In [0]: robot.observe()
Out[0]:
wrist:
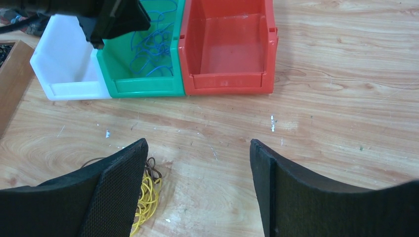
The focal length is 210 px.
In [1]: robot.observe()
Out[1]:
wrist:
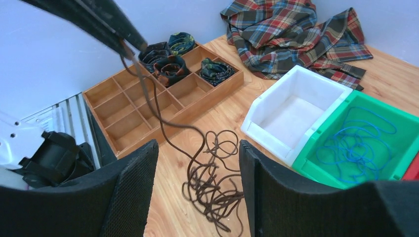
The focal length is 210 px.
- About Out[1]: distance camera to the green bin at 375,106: 36.5 centimetres.
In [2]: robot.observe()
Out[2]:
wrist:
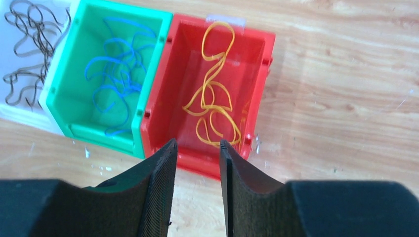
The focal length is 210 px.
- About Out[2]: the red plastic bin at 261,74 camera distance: 22.9 centimetres.
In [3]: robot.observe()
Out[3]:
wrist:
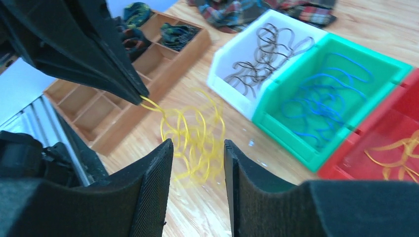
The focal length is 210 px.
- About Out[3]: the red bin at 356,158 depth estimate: 30.4 centimetres.
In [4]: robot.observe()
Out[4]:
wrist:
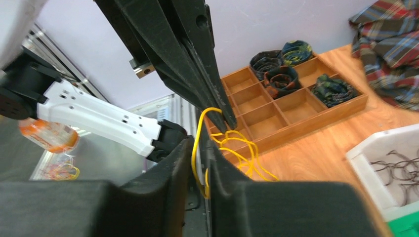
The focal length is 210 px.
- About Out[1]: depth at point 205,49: 59.9 centimetres.
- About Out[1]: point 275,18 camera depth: 60.7 centimetres.
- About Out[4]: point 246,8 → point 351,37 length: 35.9 centimetres.
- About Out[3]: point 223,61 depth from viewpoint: 38.6 centimetres.
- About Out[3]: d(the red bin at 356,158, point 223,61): 25.9 centimetres.
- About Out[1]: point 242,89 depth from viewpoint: 54.6 centimetres.
